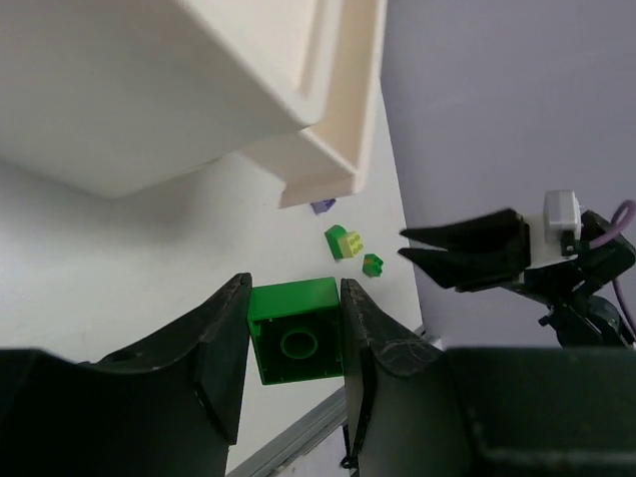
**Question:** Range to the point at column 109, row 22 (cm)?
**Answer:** Around 15.9 centimetres

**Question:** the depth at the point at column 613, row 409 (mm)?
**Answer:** Around 30 millimetres

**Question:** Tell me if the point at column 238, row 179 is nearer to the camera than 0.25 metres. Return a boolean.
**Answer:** False

